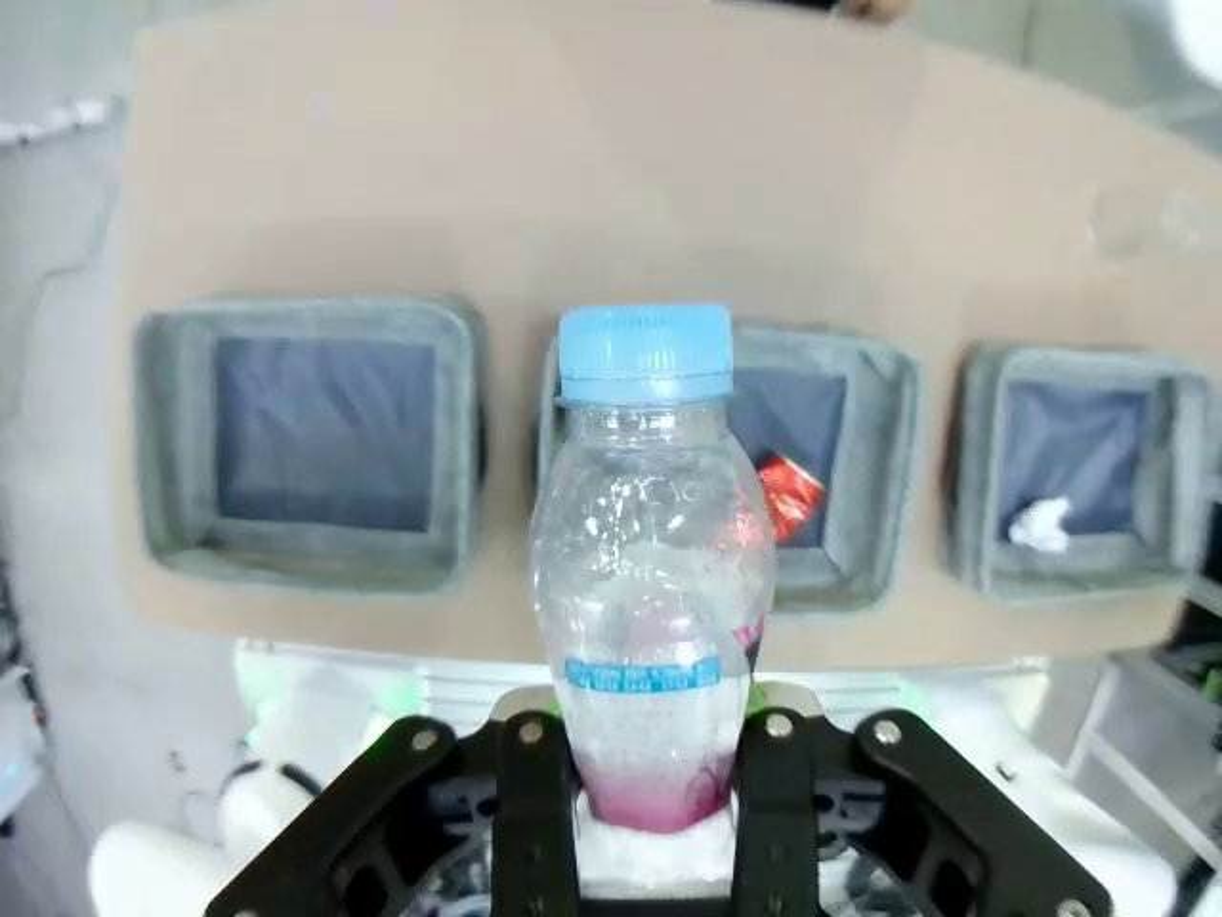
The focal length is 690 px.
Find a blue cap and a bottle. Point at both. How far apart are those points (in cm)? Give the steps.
Blue cap: at (648, 352), depth ≈ 10.3 cm
Bottle: at (653, 575), depth ≈ 10.0 cm
Gap in the image plane ≈ 3.3 cm
Depth gap = 10.3 − 10.0 = 0.3 cm
Distance = √(gap in the image plane² + depth gap²) = √(3.3² + 0.3²) = 3.3 cm
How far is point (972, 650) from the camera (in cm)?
63.2
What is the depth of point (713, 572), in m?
0.101
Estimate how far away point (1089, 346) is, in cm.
56.5
